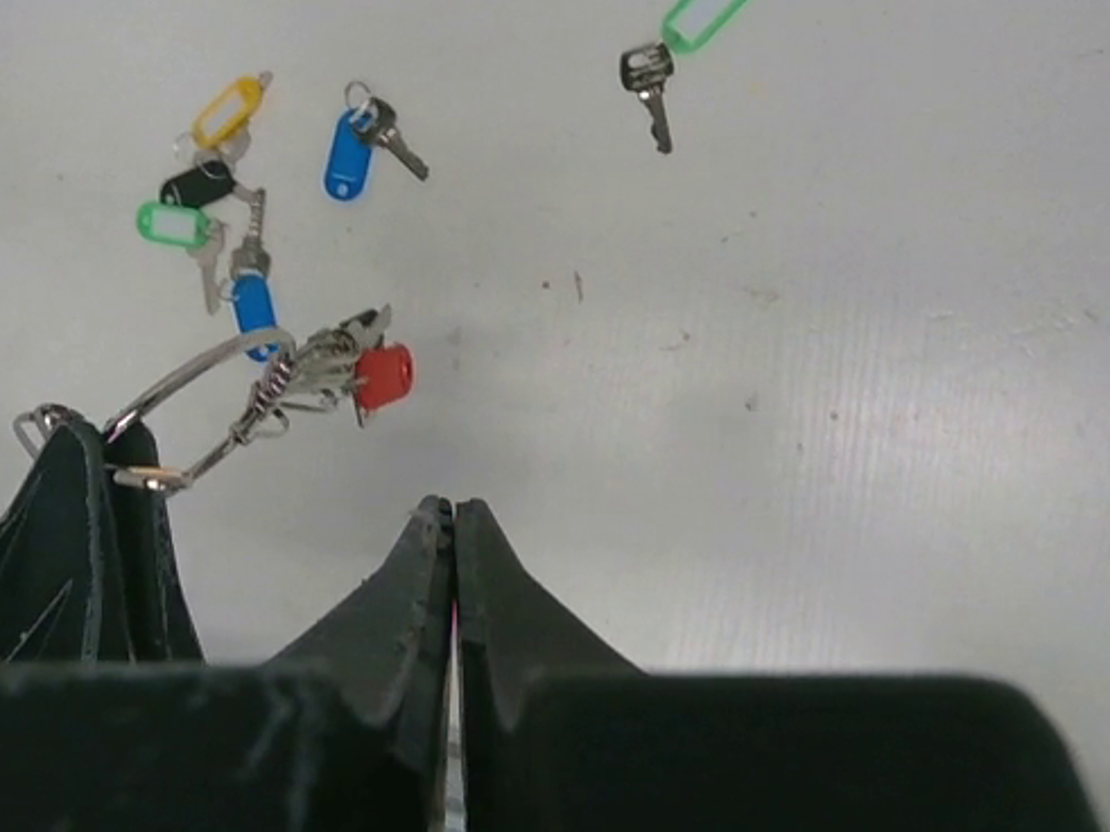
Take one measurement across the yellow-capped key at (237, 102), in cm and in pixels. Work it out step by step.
Real size ≈ 5.7 cm
Opposite edges: (196, 144), (268, 72)
Size in the image = √((268 − 196)² + (144 − 72)²) = 102 px
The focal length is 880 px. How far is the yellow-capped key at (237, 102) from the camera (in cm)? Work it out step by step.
Depth = focal length × real size ÷ size in the image = 880 × 5.7 ÷ 102 = 49.2 cm
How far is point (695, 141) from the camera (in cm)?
40.8
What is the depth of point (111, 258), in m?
0.515
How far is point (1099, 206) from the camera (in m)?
0.359
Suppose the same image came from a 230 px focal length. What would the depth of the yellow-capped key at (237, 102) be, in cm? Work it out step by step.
Depth = focal length × real size ÷ size in the image = 230 × 5.7 ÷ 102 = 12.9 cm
